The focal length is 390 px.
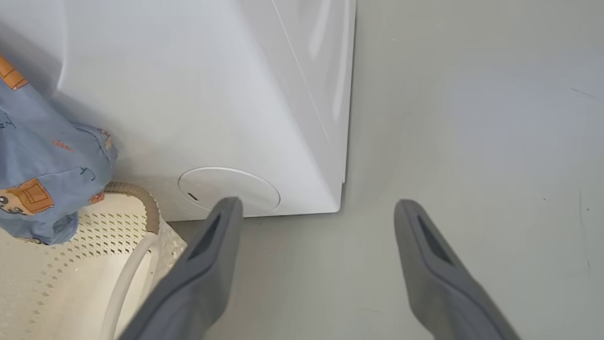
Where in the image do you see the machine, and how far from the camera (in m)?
[197,23], 0.227 m

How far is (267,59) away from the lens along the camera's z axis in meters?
0.259

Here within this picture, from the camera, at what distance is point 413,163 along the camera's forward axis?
447 millimetres

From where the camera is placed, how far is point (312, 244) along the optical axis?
0.437 meters

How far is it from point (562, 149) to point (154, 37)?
40.3 centimetres

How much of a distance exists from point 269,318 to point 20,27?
338 mm

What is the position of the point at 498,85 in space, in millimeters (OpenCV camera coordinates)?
(242, -103, 462)

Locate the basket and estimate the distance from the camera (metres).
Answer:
(9, 335), 0.471 metres

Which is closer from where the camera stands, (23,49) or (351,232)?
(23,49)

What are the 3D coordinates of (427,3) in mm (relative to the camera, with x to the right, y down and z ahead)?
(199, -262, 588)

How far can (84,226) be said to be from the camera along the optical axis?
474mm

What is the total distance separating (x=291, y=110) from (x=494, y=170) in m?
0.247

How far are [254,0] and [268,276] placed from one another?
11.76 inches

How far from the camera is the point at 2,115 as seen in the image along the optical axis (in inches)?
11.88

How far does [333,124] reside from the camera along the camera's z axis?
415 mm

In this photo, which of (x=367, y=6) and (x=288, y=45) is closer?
(x=288, y=45)

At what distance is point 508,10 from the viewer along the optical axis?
0.522 meters

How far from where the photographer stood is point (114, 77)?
0.276 meters

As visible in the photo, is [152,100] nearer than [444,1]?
Yes
